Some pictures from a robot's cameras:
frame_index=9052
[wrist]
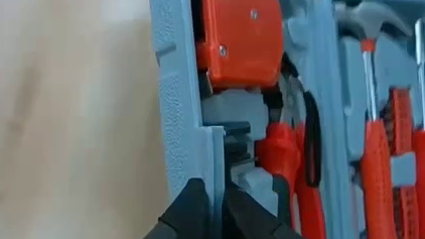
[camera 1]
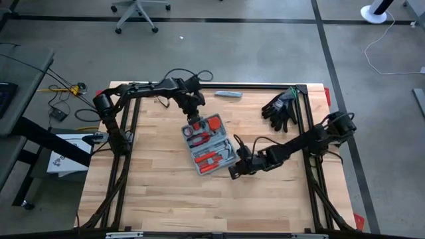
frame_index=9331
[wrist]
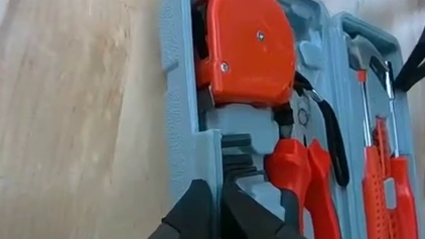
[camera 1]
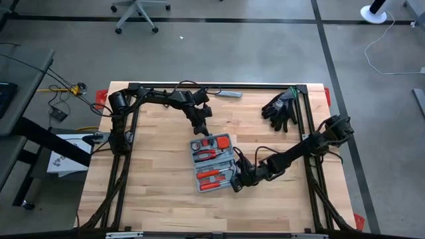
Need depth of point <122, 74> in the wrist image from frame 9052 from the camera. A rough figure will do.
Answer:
7 inches
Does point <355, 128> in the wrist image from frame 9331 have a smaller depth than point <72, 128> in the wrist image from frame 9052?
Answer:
no
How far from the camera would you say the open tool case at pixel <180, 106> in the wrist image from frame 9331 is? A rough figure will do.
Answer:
5 inches
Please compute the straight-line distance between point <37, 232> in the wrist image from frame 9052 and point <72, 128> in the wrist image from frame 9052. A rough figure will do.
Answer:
2 inches
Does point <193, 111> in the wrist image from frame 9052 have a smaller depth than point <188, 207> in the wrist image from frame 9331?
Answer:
no
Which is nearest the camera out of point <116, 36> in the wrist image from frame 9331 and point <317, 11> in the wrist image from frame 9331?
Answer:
point <116, 36> in the wrist image from frame 9331
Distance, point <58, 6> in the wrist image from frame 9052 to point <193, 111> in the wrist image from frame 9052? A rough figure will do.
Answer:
4 inches
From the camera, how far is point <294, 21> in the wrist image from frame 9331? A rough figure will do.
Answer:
8 inches
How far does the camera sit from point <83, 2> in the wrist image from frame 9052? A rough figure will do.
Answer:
7 inches
